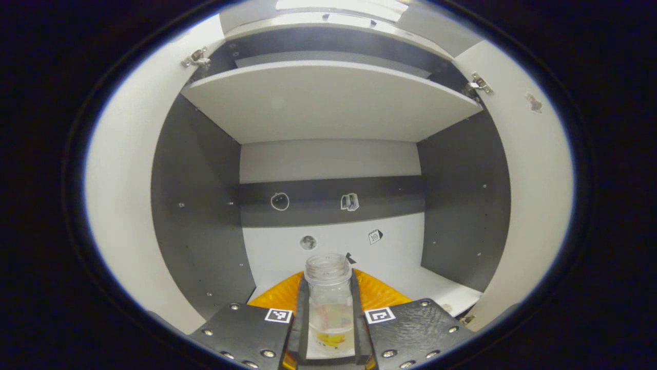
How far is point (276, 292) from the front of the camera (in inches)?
3.68

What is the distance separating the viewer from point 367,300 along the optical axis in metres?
0.079

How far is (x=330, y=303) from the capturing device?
85 mm

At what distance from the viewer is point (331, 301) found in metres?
0.087
